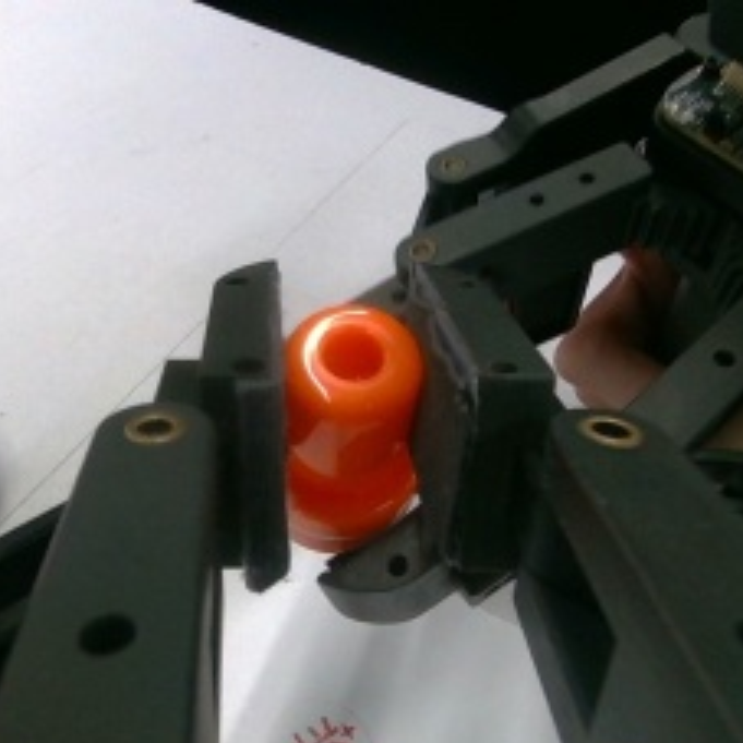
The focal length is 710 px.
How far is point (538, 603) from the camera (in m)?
0.079
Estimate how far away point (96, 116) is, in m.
0.339
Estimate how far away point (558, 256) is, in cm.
13.6
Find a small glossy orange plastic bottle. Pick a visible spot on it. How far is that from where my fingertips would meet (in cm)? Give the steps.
Where the fingertips would meet: pixel (326, 362), depth ≈ 10.8 cm
Small glossy orange plastic bottle: pixel (351, 430), depth ≈ 9.7 cm
Forward = object depth - fingertip depth = 9.7 - 10.8 = -1.1 cm
Right of the fingertips ≈ 0.3 cm
Down from the fingertips ≈ 1.0 cm
Total distance = √(forward² + right² + down²) = √((-1.1)² + 0.3² + 1.0²) = 1.5 cm
